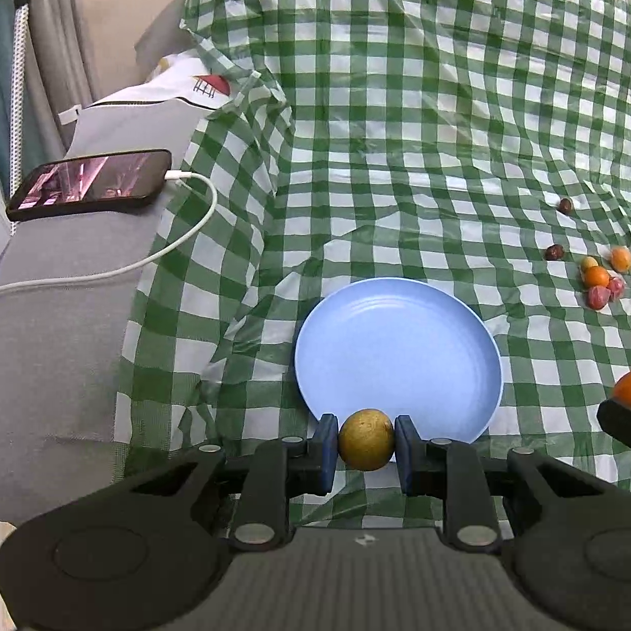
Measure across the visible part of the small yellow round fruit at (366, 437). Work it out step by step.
True size ≈ 2.2 cm
Edge pixels: (366, 409), (366, 471)
Size in the image = 471 - 409 = 62 px
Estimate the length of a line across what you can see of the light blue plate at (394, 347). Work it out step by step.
True size ≈ 19.9 cm
Edge pixels: (297, 339), (501, 373)
Size in the image = sqrt((501 - 297)^2 + (373 - 339)^2) = 207 px
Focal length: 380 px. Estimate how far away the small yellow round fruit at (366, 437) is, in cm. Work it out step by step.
Depth = focal length * true size / size in the image = 380 * 2.2 / 62 = 13.5 cm
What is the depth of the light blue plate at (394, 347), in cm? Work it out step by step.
Depth = focal length * true size / size in the image = 380 * 19.9 / 207 = 36.5 cm
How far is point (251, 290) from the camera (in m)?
0.389
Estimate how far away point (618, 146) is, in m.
0.587
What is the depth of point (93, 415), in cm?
17.2
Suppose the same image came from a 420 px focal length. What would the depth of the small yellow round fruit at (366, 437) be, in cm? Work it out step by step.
Depth = focal length * true size / size in the image = 420 * 2.2 / 62 = 14.9 cm
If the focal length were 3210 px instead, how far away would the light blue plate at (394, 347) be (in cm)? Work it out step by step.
Depth = focal length * true size / size in the image = 3210 * 19.9 / 207 = 308.6 cm
